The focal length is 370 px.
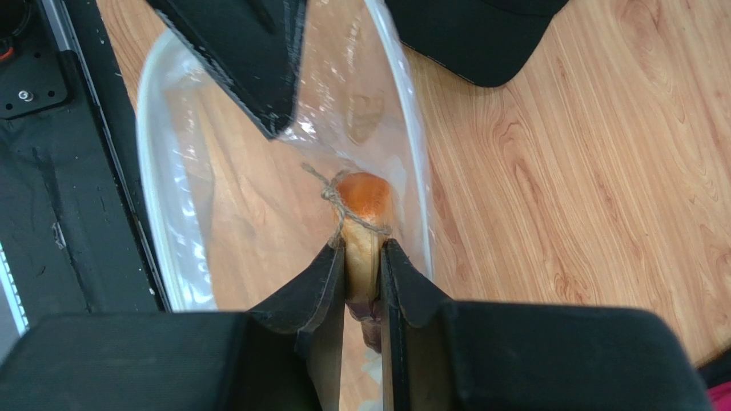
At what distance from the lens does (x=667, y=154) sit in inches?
15.99

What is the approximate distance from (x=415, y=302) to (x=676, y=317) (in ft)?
1.551

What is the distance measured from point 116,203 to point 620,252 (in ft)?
1.749

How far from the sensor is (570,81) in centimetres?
40.2

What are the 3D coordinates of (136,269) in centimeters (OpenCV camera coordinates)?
(-22.4, 6.5, 36.6)

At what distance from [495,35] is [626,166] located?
207mm

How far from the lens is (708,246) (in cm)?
40.5

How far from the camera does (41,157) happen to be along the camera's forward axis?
1.183ft

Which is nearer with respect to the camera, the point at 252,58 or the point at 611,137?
the point at 252,58

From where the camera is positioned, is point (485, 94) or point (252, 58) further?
point (485, 94)

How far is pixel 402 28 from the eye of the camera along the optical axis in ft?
1.211

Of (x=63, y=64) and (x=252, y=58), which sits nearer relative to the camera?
(x=252, y=58)

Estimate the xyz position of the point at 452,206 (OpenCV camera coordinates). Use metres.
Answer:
(0.097, 0.003, 0.389)

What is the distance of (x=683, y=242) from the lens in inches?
15.89

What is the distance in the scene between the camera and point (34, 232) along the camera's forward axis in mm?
357

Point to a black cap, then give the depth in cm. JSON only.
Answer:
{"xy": [481, 35], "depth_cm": 36.5}

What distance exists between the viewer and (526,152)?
39.6 centimetres

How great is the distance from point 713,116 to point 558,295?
0.270 meters
